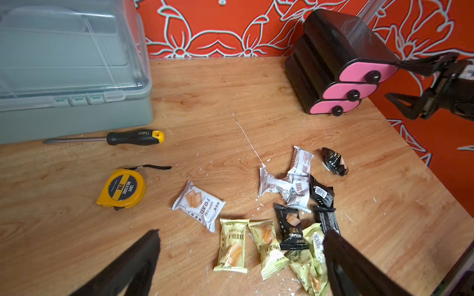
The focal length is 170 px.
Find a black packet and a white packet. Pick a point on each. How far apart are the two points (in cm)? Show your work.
Black packet: pixel (333, 158), depth: about 42.0 cm
White packet: pixel (196, 202), depth: about 29.5 cm
Gap in the image plane: about 32.0 cm
Depth gap = 42.0 - 29.5 = 12.5 cm
Total distance = sqrt(gap in the image plane^2 + depth gap^2) = sqrt(32.0^2 + 12.5^2) = 34.4 cm
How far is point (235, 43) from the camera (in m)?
0.54
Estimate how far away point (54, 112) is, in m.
0.25
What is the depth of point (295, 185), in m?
0.36
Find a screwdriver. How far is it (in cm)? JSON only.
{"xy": [144, 137], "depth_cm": 32.3}
